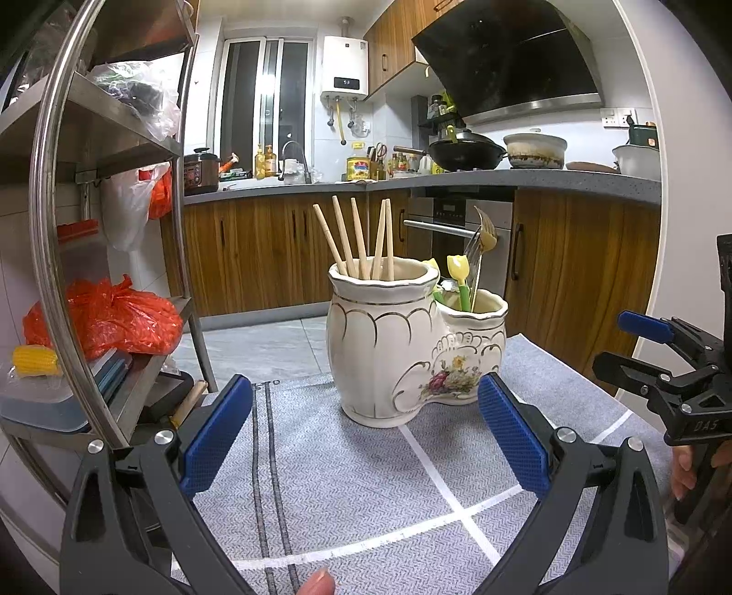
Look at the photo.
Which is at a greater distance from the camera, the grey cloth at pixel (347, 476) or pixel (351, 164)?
pixel (351, 164)
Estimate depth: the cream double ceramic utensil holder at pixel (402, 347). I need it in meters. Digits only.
0.192
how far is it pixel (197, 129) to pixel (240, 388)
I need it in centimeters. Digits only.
206.8
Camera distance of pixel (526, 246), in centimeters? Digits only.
61.8
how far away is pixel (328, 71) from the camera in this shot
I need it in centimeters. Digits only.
153.3
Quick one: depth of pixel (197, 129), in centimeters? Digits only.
140.6
